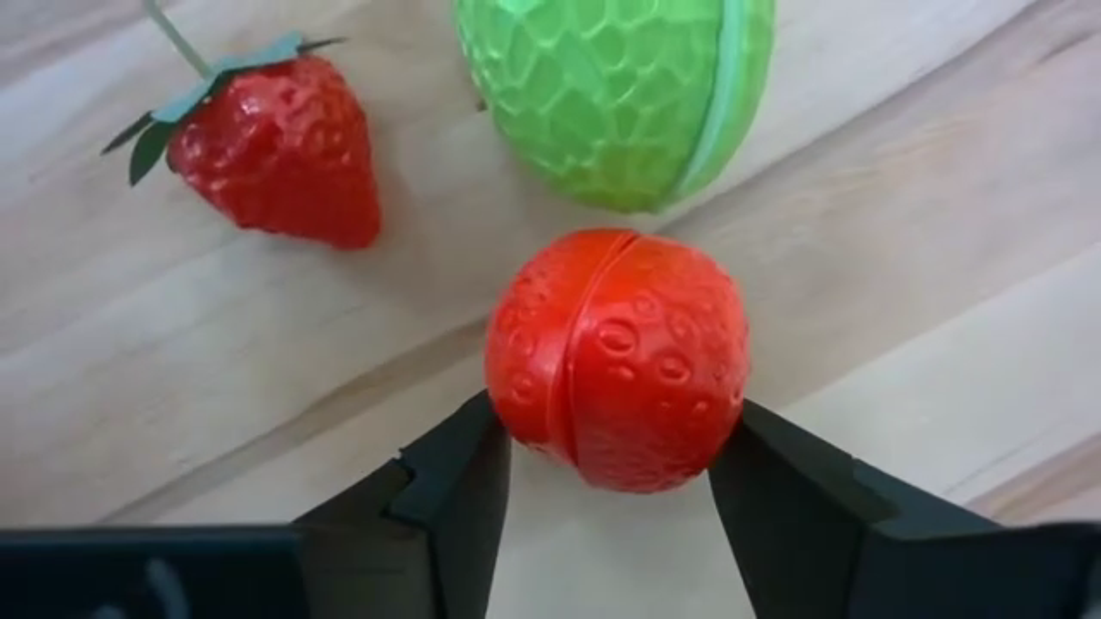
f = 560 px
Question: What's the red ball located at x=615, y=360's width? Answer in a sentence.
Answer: It measures about 40 mm.

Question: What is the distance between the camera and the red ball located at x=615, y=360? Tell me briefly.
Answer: Roughly 76 mm.

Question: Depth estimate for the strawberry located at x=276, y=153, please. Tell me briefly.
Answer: 85 mm from the camera.

